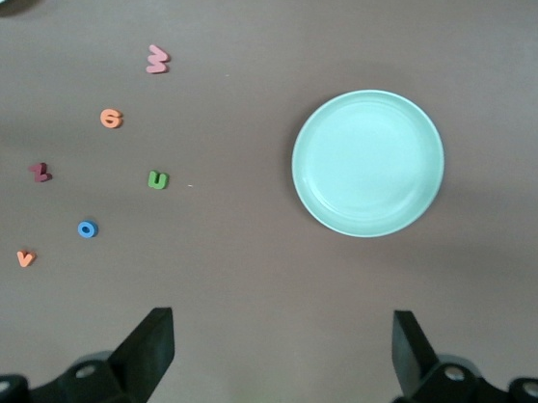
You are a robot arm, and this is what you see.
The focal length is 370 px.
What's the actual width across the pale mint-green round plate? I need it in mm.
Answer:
Approx. 198mm.
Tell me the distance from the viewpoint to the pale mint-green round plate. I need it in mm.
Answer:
Approx. 511mm.
